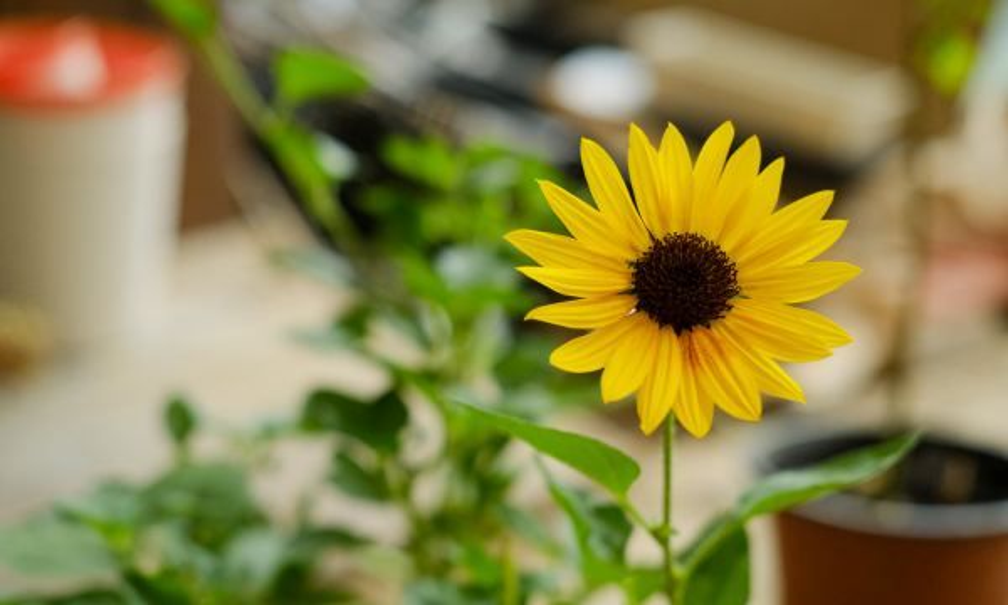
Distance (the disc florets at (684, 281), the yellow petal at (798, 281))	3 cm
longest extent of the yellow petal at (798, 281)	3 cm
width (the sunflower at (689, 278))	8 cm
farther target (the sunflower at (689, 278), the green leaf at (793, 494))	the green leaf
